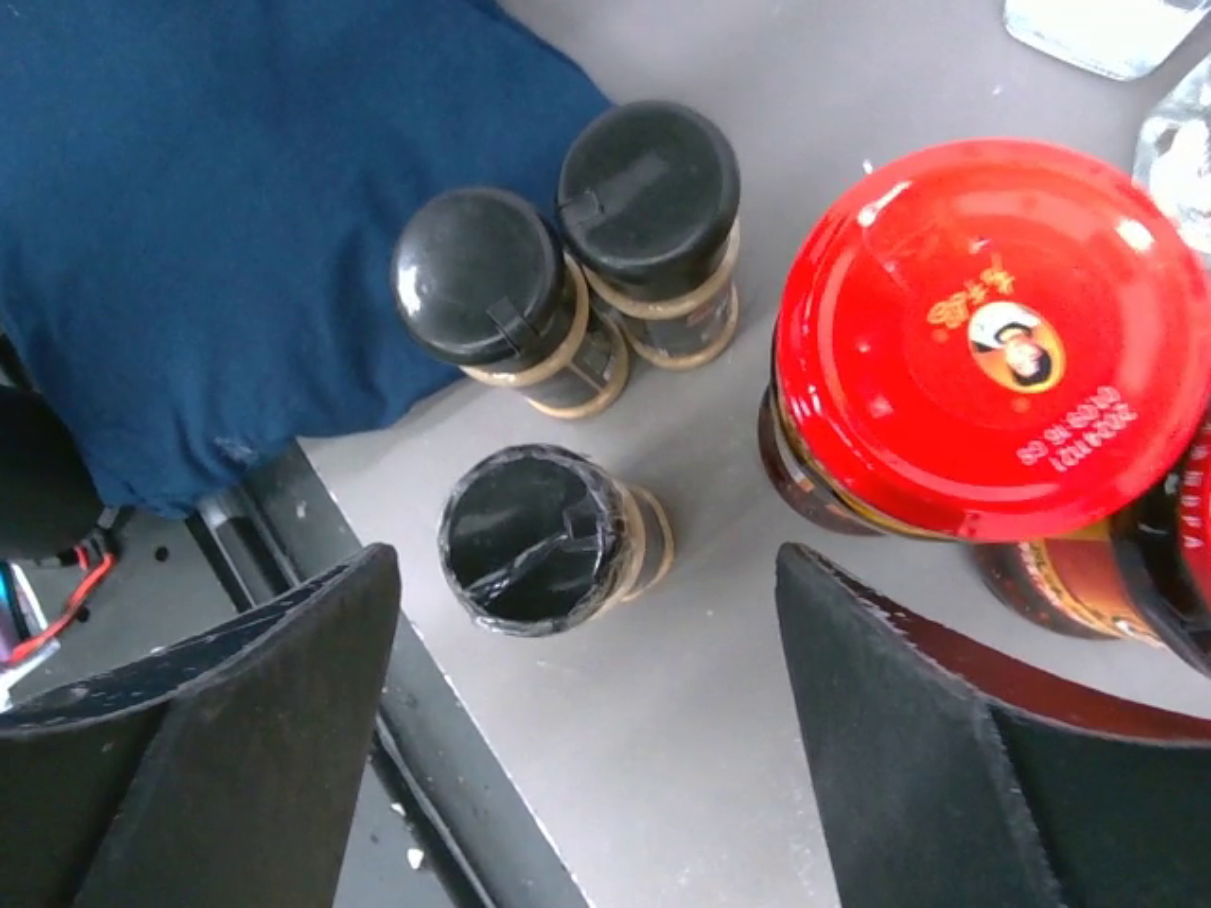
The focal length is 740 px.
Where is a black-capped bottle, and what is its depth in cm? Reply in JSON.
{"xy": [489, 292], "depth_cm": 16.3}
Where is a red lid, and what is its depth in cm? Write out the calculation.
Location: (994, 335)
Edge pixels: (993, 140), (993, 540)
Size in pixels = 540 - 140 = 400 px
Physical size ≈ 6.5 cm
Depth = focal length * physical size / size in pixels = 740 * 6.5 / 400 = 12.0 cm
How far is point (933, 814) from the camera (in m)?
0.080
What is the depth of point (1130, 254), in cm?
11.3
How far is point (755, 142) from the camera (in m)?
0.262
